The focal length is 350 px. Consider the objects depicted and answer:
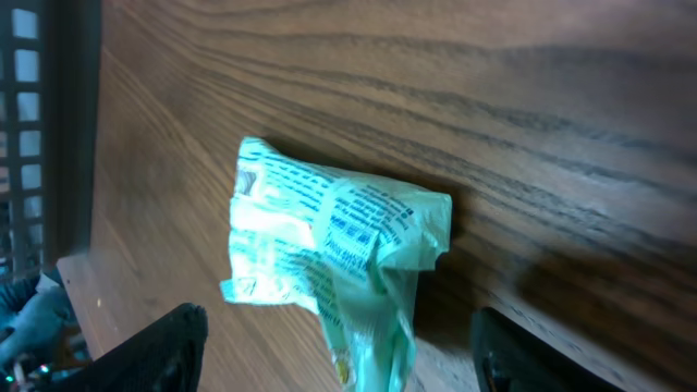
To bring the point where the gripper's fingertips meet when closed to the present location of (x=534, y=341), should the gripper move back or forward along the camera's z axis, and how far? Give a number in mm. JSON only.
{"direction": "back", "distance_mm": 23}

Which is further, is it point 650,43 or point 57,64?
point 57,64

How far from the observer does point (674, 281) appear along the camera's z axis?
8.1 cm

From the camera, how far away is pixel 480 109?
0.106 meters

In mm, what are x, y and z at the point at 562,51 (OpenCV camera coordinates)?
(57, -37, 91)

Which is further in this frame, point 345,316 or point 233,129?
point 233,129

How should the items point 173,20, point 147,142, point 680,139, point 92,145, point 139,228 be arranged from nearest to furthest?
point 680,139
point 173,20
point 147,142
point 139,228
point 92,145

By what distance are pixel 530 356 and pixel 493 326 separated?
0.051 ft

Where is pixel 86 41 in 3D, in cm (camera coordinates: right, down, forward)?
(-23.5, -13.9, 31.8)

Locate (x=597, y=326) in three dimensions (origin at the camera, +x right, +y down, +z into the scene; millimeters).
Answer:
(66, 35, 92)

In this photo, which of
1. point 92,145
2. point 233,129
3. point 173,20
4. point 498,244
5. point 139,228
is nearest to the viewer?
point 498,244

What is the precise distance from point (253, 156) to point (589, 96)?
0.115 metres

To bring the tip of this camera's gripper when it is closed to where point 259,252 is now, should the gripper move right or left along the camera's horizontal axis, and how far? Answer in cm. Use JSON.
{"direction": "left", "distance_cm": 3.4}

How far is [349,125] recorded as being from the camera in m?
0.141

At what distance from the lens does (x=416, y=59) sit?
119 mm

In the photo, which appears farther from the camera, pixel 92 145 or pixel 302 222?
pixel 92 145

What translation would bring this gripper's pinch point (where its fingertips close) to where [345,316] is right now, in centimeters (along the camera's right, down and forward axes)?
(0.0, -0.2, 0.0)

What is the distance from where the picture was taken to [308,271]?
11.6cm

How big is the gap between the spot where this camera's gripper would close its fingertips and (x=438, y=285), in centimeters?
4.2

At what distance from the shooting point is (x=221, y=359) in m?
0.232

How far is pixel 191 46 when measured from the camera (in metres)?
0.216

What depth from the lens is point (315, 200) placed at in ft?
0.349

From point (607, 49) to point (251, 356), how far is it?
0.703 ft

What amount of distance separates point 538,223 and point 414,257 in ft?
0.123

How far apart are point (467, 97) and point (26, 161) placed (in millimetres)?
405

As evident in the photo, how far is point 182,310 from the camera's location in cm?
8.4

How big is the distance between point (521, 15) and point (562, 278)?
0.073 metres
